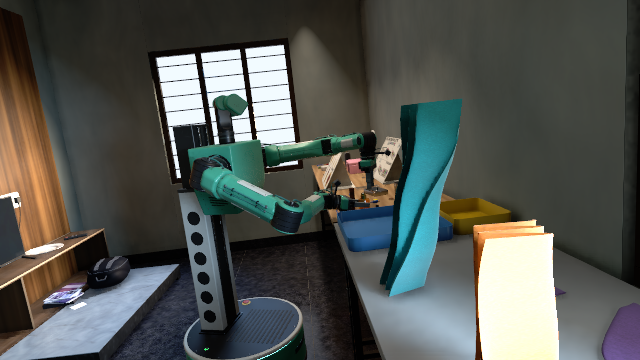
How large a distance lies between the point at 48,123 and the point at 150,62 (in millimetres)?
1033

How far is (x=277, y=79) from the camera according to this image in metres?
3.646

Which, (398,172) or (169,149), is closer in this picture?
(398,172)

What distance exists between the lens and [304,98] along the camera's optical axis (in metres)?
3.627

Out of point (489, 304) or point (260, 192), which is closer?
point (489, 304)

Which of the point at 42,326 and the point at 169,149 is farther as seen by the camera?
the point at 169,149

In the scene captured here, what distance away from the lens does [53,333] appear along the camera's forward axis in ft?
7.514

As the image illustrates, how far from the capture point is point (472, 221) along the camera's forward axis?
128.1cm

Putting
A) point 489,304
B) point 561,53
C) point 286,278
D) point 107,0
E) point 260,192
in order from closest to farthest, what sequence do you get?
1. point 489,304
2. point 561,53
3. point 260,192
4. point 286,278
5. point 107,0

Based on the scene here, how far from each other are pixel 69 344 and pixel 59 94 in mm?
2388

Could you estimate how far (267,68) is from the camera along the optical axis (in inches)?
142.70

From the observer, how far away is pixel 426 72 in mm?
2021

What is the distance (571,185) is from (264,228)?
10.076ft

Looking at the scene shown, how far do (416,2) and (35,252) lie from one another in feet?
10.192

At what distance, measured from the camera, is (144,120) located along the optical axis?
356.0 centimetres

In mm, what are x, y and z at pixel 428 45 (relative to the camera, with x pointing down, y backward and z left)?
(-695, -1947, -561)

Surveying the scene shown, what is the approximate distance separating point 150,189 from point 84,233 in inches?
27.80

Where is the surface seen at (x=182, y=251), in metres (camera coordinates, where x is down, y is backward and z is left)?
(0.715, -3.769, 1.376)

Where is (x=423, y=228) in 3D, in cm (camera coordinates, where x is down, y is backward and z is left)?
(11.5, -89.3, -24.5)

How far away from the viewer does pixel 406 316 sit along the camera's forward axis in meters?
0.827

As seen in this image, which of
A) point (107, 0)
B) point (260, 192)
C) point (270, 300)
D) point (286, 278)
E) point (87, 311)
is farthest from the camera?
point (107, 0)

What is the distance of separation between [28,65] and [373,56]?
9.245ft

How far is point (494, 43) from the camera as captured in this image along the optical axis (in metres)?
1.330
